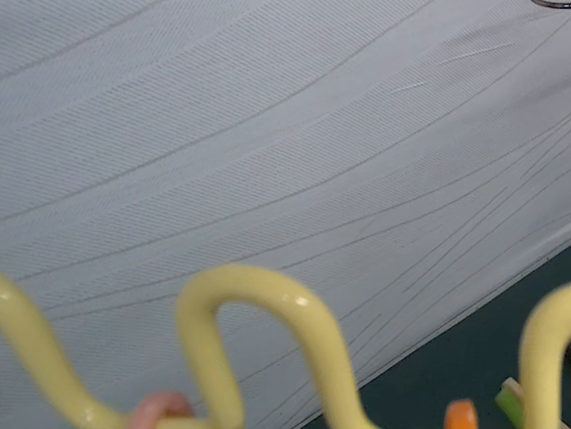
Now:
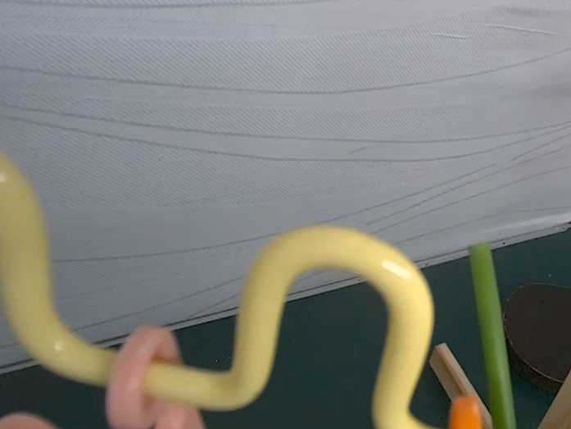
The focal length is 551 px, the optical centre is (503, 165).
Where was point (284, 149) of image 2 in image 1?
[298, 253]
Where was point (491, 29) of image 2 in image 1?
[450, 64]
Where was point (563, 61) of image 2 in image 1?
[533, 64]
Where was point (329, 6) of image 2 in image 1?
[286, 107]
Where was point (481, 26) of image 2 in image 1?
[438, 65]
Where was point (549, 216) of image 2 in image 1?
out of view
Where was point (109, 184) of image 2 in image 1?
[149, 348]
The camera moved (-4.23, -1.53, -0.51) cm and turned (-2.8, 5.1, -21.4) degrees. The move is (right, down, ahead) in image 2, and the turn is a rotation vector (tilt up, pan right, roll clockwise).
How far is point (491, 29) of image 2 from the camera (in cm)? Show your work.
Same point in image 1: (450, 64)
Lens distortion: small, but non-square pixels can throw off triangulation
Depth by eye ~ 50.1 cm
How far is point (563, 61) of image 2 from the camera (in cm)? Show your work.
Same point in image 1: (533, 64)
Lens distortion: small, but non-square pixels can throw off triangulation
Depth by eye ~ 58.1 cm
